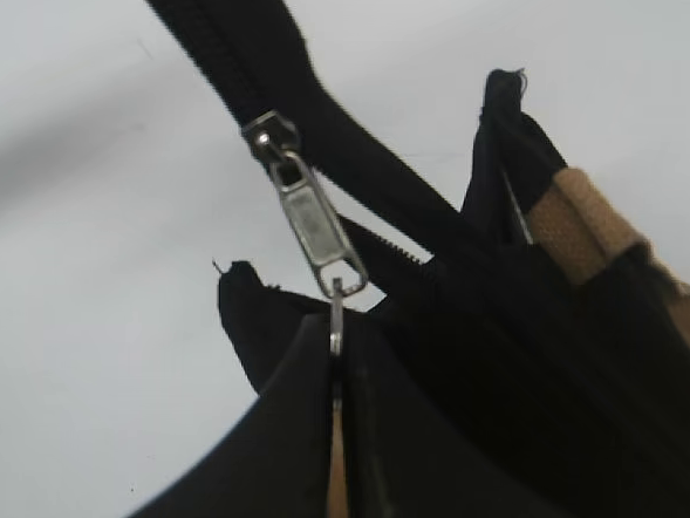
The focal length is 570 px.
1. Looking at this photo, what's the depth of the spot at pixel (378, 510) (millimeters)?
61 mm
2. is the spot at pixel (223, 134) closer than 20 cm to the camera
No
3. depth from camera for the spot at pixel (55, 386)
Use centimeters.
36 cm
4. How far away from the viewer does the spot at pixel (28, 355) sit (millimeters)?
367 mm
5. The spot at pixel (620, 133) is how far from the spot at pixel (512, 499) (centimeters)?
32 cm
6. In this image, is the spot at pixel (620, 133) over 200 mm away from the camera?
Yes
